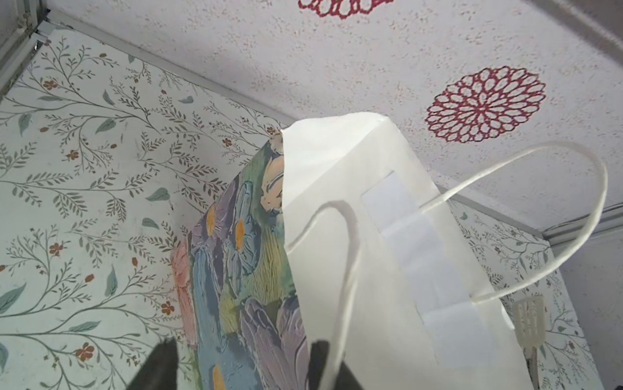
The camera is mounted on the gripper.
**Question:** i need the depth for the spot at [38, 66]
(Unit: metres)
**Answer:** 0.377 metres

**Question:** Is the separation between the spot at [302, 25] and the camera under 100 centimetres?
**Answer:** Yep

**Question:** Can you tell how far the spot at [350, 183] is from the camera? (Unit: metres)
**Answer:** 0.278 metres

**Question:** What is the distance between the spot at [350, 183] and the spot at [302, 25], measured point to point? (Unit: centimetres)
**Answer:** 31.5 centimetres

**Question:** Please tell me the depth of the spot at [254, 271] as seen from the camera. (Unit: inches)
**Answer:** 8.0 inches

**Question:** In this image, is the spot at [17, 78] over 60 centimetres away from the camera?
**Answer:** Nope

